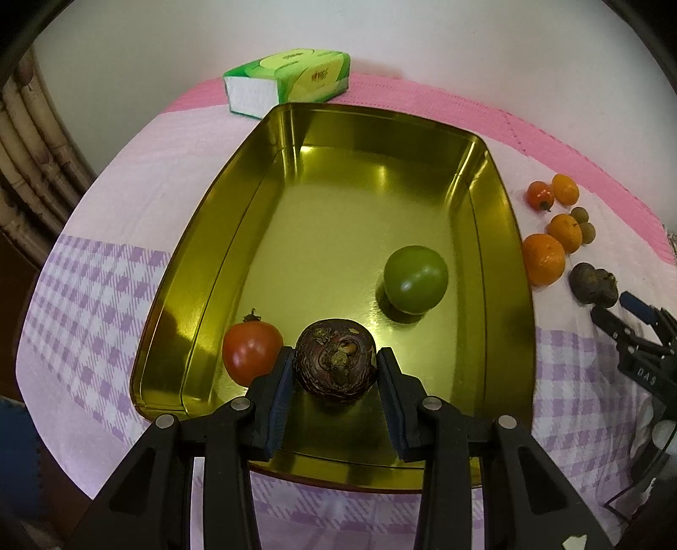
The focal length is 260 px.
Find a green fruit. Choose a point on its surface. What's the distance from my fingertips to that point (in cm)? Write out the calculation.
Where the fingertips would meet: at (336, 355), depth ~ 13.1 cm
Green fruit: at (414, 273), depth ~ 12.5 cm
Ahead = object depth - fingertip depth = 12.5 - 13.1 = -0.6 cm
Right of the fingertips ~ 3.9 cm
Down from the fingertips ~ -4.2 cm
Distance = sqrt(ahead**2 + right**2 + down**2) = sqrt((-0.6)**2 + 3.9**2 + (-4.2)**2) = 5.8 cm
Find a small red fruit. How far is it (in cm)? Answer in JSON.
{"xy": [539, 195], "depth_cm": 18.3}
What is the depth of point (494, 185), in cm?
14.7
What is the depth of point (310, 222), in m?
0.175
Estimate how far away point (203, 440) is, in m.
0.063
